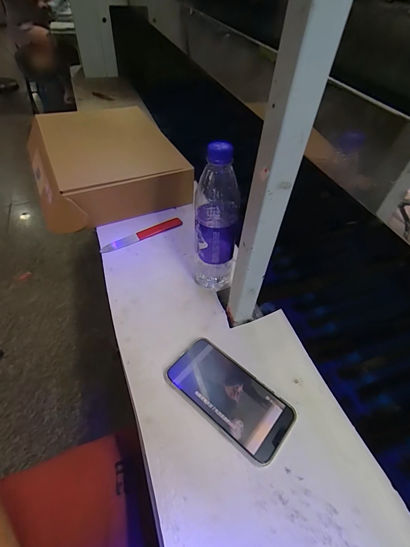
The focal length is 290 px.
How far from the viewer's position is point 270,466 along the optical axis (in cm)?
33.6

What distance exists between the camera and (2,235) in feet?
5.340

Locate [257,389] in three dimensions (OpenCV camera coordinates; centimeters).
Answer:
(6.9, 15.2, 38.4)

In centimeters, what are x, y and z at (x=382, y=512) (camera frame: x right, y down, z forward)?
(18.9, 25.3, 31.2)

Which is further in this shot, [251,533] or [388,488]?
[388,488]

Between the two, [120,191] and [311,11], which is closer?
[311,11]

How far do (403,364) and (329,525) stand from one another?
0.326 m

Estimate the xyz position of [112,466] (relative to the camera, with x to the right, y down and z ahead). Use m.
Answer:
(-0.142, 0.297, 0.452)

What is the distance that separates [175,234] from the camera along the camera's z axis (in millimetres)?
587

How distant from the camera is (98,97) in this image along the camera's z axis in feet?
3.625

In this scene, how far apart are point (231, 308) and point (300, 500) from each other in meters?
0.241

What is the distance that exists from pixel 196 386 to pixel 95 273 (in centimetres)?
110.7

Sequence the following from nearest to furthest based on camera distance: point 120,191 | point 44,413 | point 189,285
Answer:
point 189,285
point 120,191
point 44,413

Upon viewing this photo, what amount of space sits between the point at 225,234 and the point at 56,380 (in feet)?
3.337

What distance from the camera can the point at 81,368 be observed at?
1.136 metres

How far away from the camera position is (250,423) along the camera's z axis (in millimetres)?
352

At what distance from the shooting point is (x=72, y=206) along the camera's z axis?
529mm

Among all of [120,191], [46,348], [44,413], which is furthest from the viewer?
[46,348]

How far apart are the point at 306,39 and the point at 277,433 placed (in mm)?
376

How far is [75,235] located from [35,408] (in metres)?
0.889

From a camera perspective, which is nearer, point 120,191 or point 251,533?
point 251,533

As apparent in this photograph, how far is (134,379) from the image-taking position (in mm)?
393

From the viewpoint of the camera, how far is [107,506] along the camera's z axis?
1.367ft
